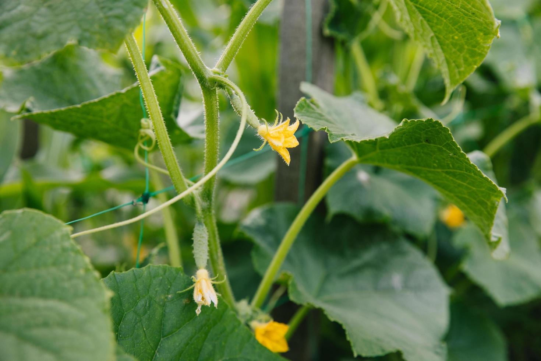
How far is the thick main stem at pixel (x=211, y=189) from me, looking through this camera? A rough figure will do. 507 mm.
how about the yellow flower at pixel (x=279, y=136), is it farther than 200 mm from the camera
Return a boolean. True
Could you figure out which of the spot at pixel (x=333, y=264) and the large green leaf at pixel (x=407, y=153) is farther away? The spot at pixel (x=333, y=264).
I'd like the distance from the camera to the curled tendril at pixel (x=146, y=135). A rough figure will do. 603 mm.
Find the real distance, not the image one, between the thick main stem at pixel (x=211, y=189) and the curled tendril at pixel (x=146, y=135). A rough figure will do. 128 mm.
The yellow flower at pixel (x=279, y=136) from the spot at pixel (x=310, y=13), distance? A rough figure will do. 309 mm.
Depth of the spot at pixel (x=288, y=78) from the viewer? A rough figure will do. 740 mm.
